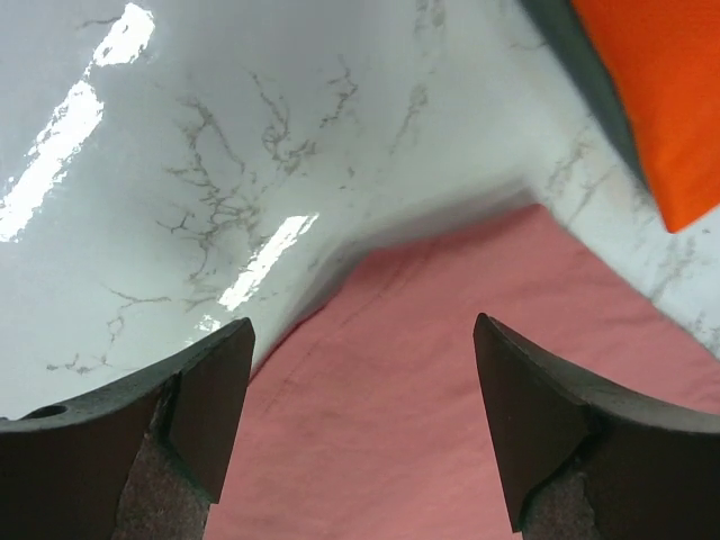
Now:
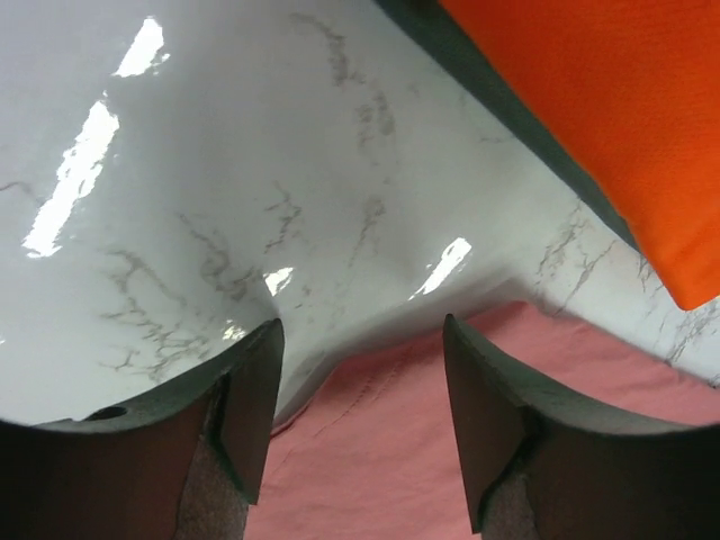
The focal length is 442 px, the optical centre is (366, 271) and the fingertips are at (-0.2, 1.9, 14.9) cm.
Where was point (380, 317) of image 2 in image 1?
[410, 210]
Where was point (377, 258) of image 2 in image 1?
[415, 148]
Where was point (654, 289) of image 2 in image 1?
[643, 223]
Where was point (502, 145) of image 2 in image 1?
[529, 54]
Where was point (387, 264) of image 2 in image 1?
[422, 157]
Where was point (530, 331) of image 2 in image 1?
[538, 242]
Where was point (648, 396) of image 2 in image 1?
[633, 332]
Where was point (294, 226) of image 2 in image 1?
[349, 104]
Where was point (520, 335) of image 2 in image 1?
[530, 243]
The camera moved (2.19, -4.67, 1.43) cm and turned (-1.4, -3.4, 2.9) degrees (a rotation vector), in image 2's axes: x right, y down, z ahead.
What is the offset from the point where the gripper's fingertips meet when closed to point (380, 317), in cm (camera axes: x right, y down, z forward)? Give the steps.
In image 1: (410, 210)
Lens distortion: small
Without the rotation = (410, 210) rotated by (1.4, 3.4, -2.9) degrees = (433, 196)
Disparity in y = 196 − 317 = -121 px
Pixels from centre = 196 − 271 = -75 px
Depth = (focal length × move down − pixels from centre × move ahead) / disparity = (442 × (-4.67) − (-75) × 1.43) / (-121) = (-2064.14 − (-107.25)) / (-121) = -1956.89 / (-121) = 16.2 cm
Right of the camera = (x − centre x) × depth / focal length = (380 − 366) × 16.2 / 442 = 0.5 cm
Down from the camera = (y − centre y) × depth / focal length = (317 − 271) × 16.2 / 442 = 1.7 cm
From the fingertips = (right, down, depth) − fingertips = (0.5, 1.7, 16.2) − (-0.2, 1.9, 14.9) = (0.7, -0.2, 1.3) cm
Would closing now pinch that exact spot? maybe
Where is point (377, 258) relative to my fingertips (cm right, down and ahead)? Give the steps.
In image 1: (415, 148)
Lens distortion: small
Without the rotation = (415, 148) rotated by (1.4, 3.4, -2.9) degrees = (436, 132)
Disparity in y = 132 − 258 = -126 px
Pixels from centre = 132 − 271 = -139 px
Depth = (focal length × move down − pixels from centre × move ahead) / disparity = (442 × (-4.67) − (-139) × 1.43) / (-126) = (-2064.14 − (-198.77)) / (-126) = -1865.37 / (-126) = 14.8 cm
Right of the camera = (x − centre x) × depth / focal length = (377 − 366) × 14.8 / 442 = 0.4 cm
Down from the camera = (y − centre y) × depth / focal length = (258 − 271) × 14.8 / 442 = -0.4 cm
From the fingertips = (right, down, depth) − fingertips = (0.4, -0.4, 14.8) − (-0.2, 1.9, 14.9) = (0.6, -2.3, -0.1) cm
Would closing now pinch that exact spot? no
